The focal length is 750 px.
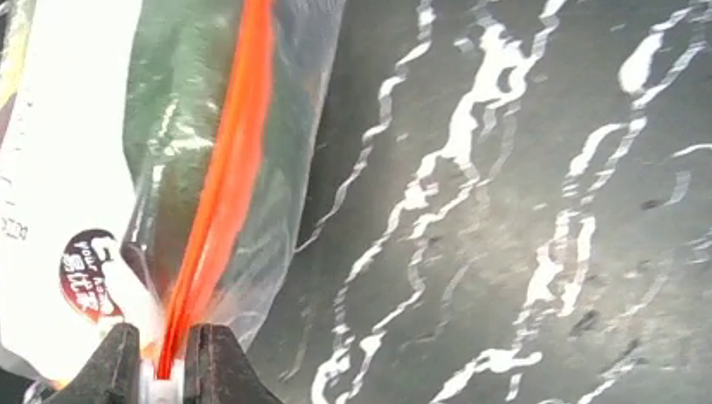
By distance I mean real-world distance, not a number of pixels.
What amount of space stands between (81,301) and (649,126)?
0.884 ft

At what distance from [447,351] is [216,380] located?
24.7 cm

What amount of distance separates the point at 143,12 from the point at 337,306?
8.42 inches

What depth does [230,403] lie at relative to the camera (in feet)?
0.319

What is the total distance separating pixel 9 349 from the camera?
16.9cm

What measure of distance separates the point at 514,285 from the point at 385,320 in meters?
0.058

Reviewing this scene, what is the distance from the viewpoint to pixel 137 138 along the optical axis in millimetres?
152

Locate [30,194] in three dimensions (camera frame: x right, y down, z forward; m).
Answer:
(-0.074, -0.002, 0.161)

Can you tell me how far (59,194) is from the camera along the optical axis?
15.8cm

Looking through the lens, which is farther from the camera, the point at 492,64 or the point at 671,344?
the point at 492,64

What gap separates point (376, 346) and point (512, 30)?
154 millimetres

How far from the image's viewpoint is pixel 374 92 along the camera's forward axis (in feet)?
1.186

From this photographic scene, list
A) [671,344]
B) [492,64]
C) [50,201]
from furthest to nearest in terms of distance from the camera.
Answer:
1. [492,64]
2. [671,344]
3. [50,201]

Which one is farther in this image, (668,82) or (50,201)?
(668,82)

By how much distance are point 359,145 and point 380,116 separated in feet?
0.054

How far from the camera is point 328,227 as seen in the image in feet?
1.165

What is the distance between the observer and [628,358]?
1.102ft

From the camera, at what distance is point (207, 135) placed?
0.151 m

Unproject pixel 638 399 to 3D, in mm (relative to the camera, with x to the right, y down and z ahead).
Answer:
(115, 83, 333)

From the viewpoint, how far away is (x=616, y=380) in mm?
335

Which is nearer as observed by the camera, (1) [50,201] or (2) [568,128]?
(1) [50,201]

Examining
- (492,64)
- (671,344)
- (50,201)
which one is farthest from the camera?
(492,64)

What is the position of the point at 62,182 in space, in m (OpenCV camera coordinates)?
(-0.065, -0.005, 0.158)
